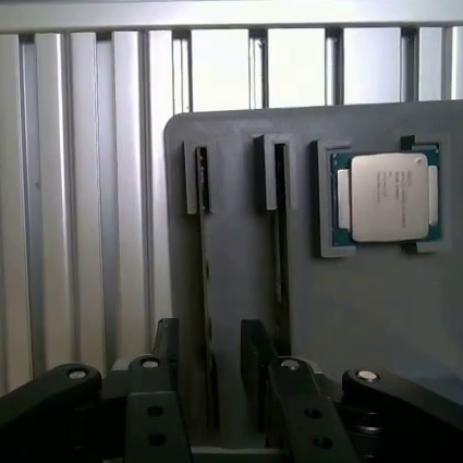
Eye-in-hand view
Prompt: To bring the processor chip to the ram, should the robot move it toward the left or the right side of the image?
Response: left

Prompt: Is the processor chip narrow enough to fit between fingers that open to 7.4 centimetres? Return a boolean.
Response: True

